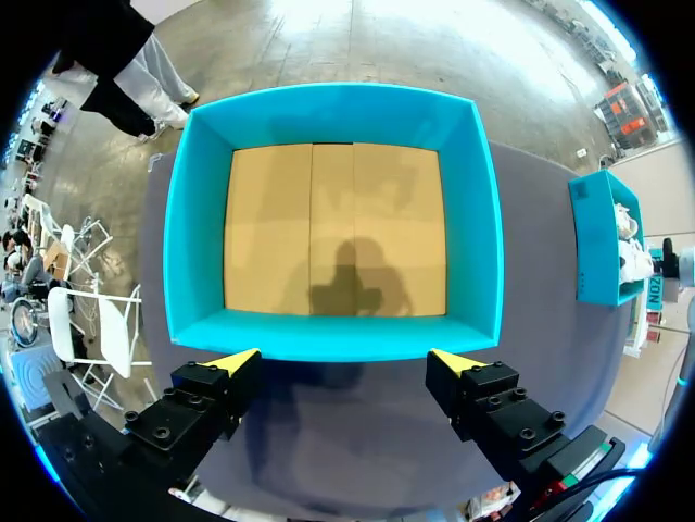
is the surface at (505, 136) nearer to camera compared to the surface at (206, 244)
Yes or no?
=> No
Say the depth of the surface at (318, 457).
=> Around 34.2 cm
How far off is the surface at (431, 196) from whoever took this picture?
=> Around 33.7 cm
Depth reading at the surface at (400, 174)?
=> Around 33.7 cm
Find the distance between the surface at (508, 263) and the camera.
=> Around 34.5 cm
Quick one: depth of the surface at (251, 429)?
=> Around 34.1 cm
